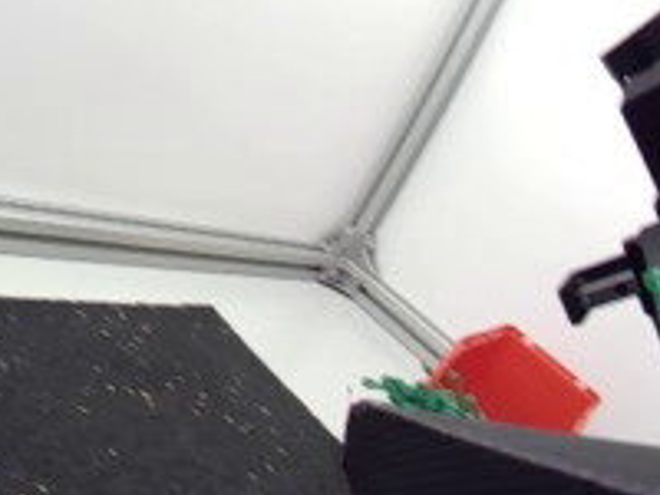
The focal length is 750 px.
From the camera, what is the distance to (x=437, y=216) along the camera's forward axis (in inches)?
40.36

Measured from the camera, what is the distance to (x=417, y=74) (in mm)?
1004

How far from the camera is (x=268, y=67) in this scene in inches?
30.88

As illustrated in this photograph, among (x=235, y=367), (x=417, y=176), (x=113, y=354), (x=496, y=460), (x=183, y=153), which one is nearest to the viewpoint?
(x=496, y=460)

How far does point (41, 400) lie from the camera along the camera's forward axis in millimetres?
441

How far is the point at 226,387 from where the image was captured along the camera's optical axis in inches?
23.60

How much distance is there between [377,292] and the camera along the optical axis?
102.9cm

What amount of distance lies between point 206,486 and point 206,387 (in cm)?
12.2

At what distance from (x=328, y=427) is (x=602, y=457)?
2.013ft

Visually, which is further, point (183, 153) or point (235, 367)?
point (183, 153)

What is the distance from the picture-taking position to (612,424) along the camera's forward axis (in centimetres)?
87.5

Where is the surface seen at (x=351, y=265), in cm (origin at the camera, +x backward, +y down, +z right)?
(-103.9, 2.5, 3.0)

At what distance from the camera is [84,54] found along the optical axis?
0.602 meters

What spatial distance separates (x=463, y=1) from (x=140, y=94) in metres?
0.514

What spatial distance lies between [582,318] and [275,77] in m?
0.536

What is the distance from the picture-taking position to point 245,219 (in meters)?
0.909

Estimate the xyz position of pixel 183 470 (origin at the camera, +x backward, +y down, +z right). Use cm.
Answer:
(-46.8, 14.6, -9.1)

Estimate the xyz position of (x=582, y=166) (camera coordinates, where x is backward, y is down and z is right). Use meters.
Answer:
(-0.922, -0.097, 0.329)

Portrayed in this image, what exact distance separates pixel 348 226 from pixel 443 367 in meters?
0.420

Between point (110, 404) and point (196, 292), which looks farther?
point (196, 292)

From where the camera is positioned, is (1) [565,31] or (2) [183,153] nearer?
(2) [183,153]

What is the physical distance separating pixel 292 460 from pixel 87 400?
0.170 m

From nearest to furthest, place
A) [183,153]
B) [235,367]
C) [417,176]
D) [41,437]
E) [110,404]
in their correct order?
[41,437] < [110,404] < [235,367] < [183,153] < [417,176]
